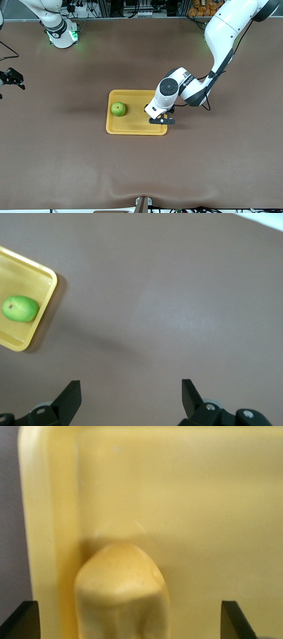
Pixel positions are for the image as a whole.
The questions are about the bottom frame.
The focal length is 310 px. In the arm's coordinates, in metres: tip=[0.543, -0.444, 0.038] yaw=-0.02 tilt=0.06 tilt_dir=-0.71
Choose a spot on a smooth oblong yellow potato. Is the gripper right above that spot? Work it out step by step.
Smooth oblong yellow potato: pixel (122, 616)
Spot straight below the gripper: (131, 615)
Error right in the picture ≈ -0.005 m
Error up in the picture ≈ 0.001 m
Picture right, in the arm's axes = (cos(yaw), sin(yaw)) = (cos(-0.02), sin(-0.02)) = (1.000, -0.020)
Picture up, in the arm's axes = (-sin(yaw), cos(yaw)) = (0.020, 1.000)
Move = error right × picture right + error up × picture up = -0.005 × (1.000, -0.020) + 0.001 × (0.020, 1.000) = (-0.005, 0.001) m
New position = tip + move = (0.543, -0.444) + (-0.005, 0.001) = (0.538, -0.443) m
Length of the move = √((-0.005)² + 0.001²) = 0.005 m
Lined up (within 0.02 m)? 0.005 < 0.02, so yes
